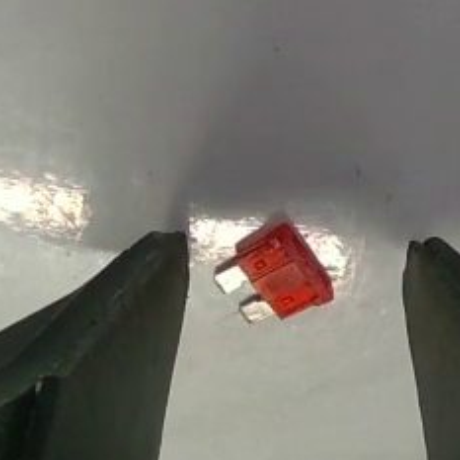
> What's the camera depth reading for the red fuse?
154 mm
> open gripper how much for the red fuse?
20 mm
